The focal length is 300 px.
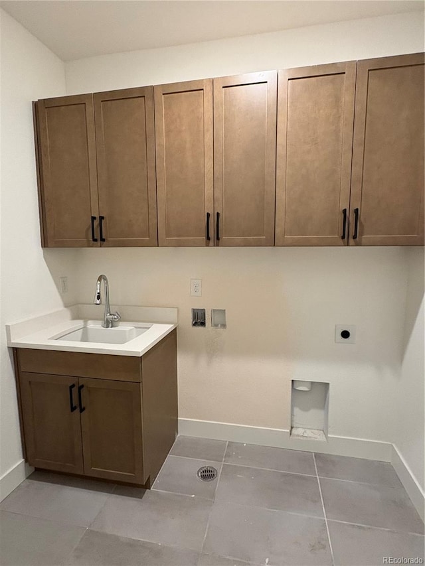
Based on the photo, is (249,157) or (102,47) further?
(102,47)

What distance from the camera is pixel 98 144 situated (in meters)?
1.79

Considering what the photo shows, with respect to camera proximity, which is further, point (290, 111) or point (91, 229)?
point (91, 229)

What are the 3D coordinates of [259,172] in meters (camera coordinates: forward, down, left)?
(1.63, -0.61, -0.26)

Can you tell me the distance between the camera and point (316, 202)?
1584 mm

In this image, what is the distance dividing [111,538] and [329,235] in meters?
1.87

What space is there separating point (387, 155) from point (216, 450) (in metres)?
2.09

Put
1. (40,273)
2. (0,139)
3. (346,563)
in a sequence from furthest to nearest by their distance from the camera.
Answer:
(40,273)
(0,139)
(346,563)

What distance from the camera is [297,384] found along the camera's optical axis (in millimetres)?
2084

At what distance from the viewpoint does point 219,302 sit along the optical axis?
6.86ft

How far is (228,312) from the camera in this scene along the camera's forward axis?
6.85ft

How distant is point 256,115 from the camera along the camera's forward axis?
1602 millimetres

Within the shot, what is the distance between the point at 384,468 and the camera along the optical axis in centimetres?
190

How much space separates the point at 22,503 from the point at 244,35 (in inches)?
119

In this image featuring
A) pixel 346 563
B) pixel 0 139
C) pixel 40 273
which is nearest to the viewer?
pixel 346 563

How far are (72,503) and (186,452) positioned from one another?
72cm

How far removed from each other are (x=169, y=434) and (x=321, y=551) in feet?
3.52

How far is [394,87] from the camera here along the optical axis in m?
1.46

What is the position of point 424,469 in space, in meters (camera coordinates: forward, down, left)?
(1.54, 0.97, -1.10)

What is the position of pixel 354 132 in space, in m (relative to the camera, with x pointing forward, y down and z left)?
(1.51, -0.77, -0.72)

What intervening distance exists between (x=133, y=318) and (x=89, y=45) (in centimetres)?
185

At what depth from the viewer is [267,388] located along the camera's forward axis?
82.5 inches

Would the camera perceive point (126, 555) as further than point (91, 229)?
No
